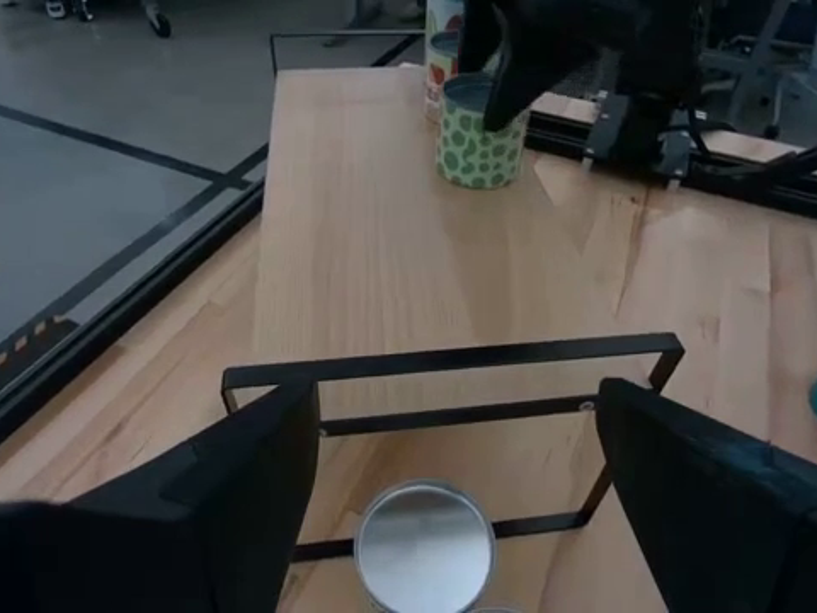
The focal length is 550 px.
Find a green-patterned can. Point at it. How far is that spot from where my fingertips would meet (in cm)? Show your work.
Where the fingertips would meet: pixel (471, 408), depth ≈ 11.0 cm
Green-patterned can: pixel (479, 154), depth ≈ 38.1 cm
Forward = object depth - fingertip depth = 38.1 - 11.0 = 27.1 cm
Right of the fingertips ≈ 3.0 cm
Down from the fingertips ≈ -12.8 cm
Distance = sqrt(forward^2 + right^2 + down^2) = sqrt(27.1^2 + 3.0^2 + (-12.8)^2) = 30.1 cm
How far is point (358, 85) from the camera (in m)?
0.508
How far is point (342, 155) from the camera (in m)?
0.421
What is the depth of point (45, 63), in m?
2.905
